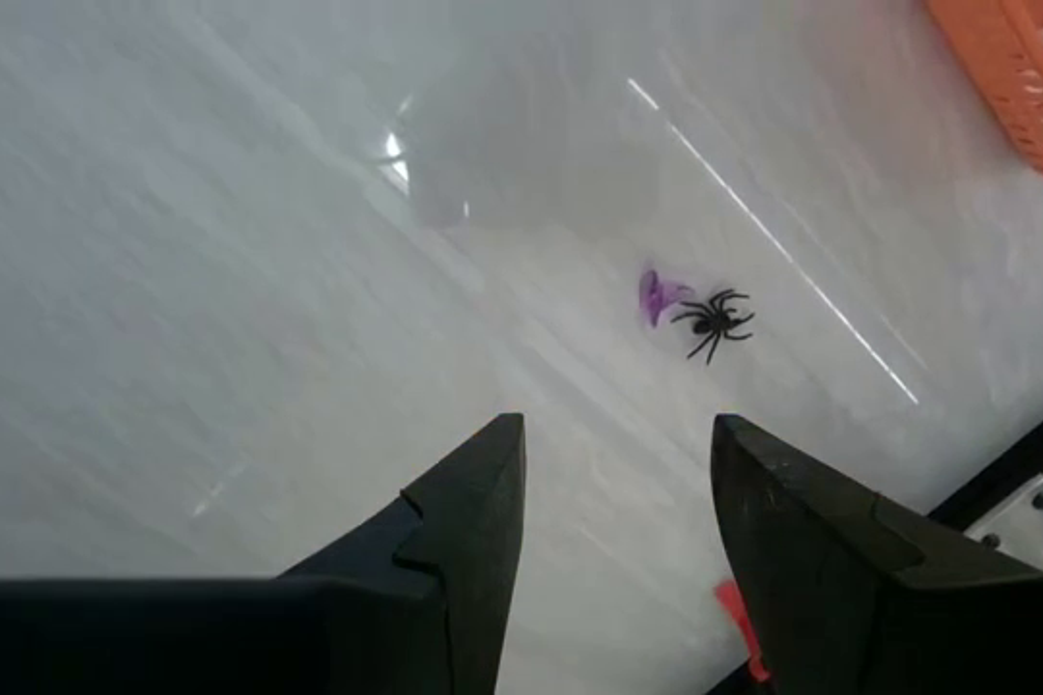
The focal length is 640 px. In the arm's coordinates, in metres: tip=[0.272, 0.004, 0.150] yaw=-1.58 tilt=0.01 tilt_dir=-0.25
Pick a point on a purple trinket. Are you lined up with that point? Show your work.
Purple trinket: at (659, 296)
Going straight down, the gripper lands at: (598, 258)
Offset right in the picture ≈ 0.025 m
Offset up in the picture ≈ -0.016 m
Picture right, in the arm's axes = (cos(yaw), sin(yaw)) = (cos(-1.58), sin(-1.58)) = (-0.009, -1.000)
Picture up, in the arm's axes = (-sin(yaw), cos(yaw)) = (1.000, -0.009)
Move = offset right · picture right + offset up · picture up = 0.025 · (-0.009, -1.000) + (-0.016) · (1.000, -0.009) = (-0.016, -0.025) m
Goal = tip + move = (0.272, 0.004) + (-0.016, -0.025) = (0.256, -0.021) m
Distance to move = √((-0.016)² + (-0.025)²) = 0.030 m
Lined up (within 0.02 m)? 0.030 ≥ 0.02, so no
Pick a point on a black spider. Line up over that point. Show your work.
Black spider: at (711, 323)
Going straight down, the gripper lands at: (598, 258)
Offset right in the picture ≈ 0.048 m
Offset up in the picture ≈ -0.029 m
Picture right, in the arm's axes = (cos(yaw), sin(yaw)) = (cos(-1.58), sin(-1.58)) = (-0.009, -1.000)
Picture up, in the arm's axes = (-sin(yaw), cos(yaw)) = (1.000, -0.009)
Move = offset right · picture right + offset up · picture up = 0.048 · (-0.009, -1.000) + (-0.029) · (1.000, -0.009) = (-0.029, -0.048) m
Goal = tip + move = (0.272, 0.004) + (-0.029, -0.048) = (0.243, -0.044) m
Distance to move = √((-0.029)² + (-0.048)²) = 0.056 m
Lined up to begin with (within 0.02 m)? 0.056 ≥ 0.02, so no
